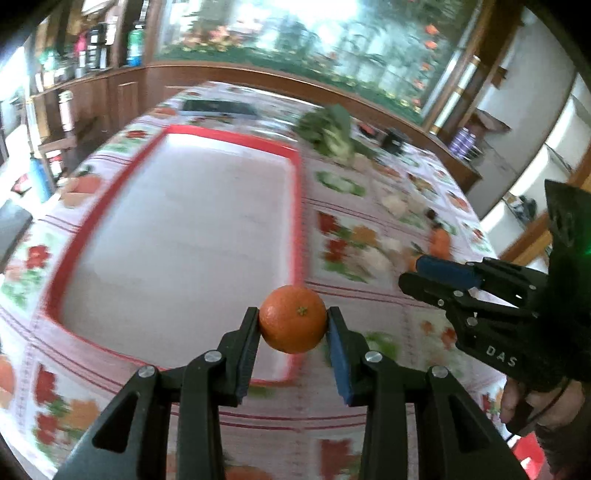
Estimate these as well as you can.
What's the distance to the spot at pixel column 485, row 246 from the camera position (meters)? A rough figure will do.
Around 0.39 m
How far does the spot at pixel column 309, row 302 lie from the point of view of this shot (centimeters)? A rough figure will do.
Around 11 cm
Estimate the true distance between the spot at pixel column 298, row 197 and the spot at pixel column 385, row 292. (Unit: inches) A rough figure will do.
Around 6 in
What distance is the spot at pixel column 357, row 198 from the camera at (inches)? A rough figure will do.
Around 13 in
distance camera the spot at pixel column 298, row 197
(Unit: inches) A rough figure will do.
Around 9 in
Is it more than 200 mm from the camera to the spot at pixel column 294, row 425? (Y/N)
N
